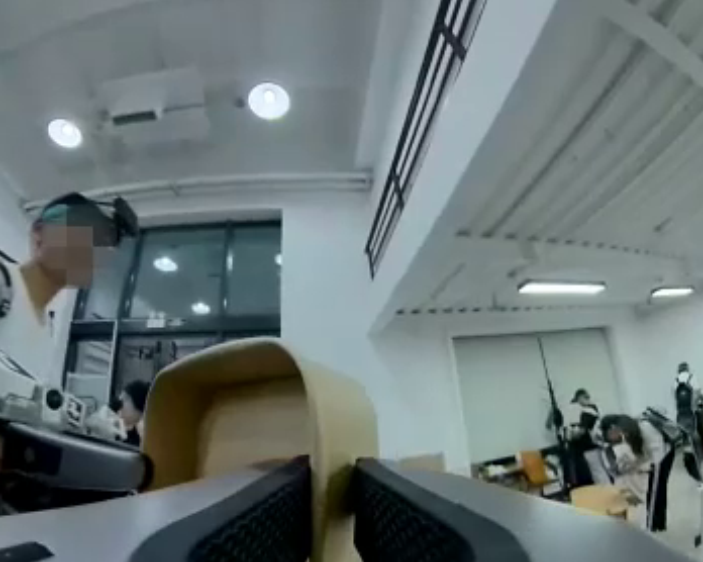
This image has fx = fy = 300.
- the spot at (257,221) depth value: 500.3 centimeters
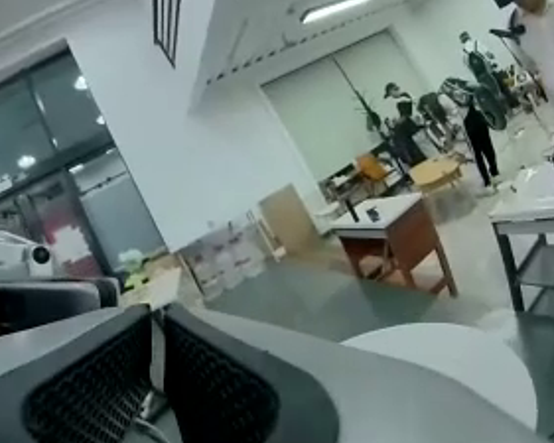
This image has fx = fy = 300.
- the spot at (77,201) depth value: 367.0 centimeters
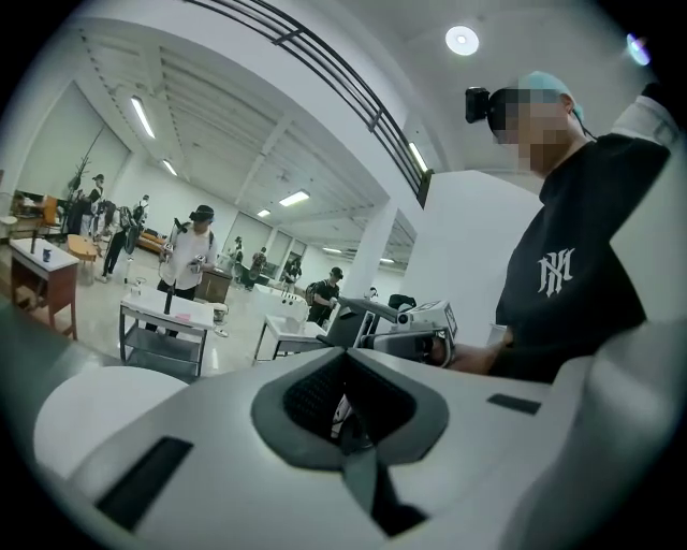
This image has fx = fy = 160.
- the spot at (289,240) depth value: 555.1 centimeters
